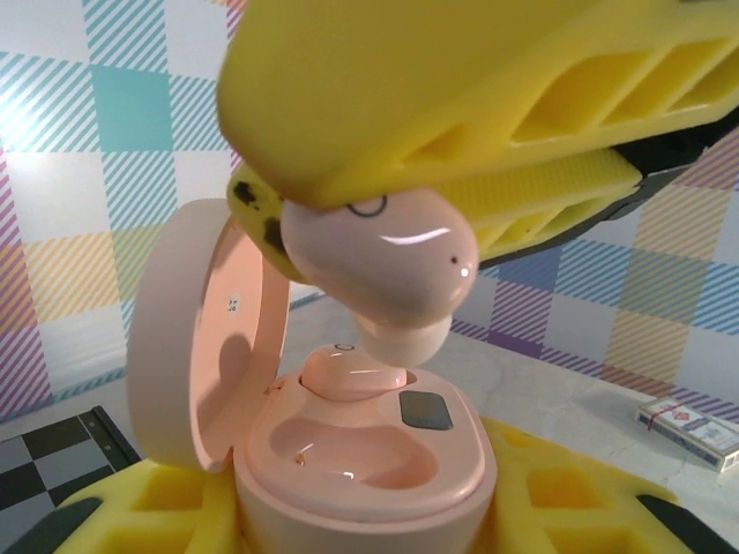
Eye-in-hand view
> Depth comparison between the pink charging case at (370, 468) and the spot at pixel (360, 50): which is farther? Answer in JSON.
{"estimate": "pink charging case at (370, 468)"}
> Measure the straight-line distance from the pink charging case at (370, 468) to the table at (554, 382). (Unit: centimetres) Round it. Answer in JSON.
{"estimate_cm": 58}
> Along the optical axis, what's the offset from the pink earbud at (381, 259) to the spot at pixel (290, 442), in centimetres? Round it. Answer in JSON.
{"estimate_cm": 3}
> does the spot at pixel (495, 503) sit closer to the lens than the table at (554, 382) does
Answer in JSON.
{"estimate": true}
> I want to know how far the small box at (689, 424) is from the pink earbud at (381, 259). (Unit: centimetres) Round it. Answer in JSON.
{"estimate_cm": 57}
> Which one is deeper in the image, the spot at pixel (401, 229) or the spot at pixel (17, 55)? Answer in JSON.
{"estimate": "spot at pixel (17, 55)"}
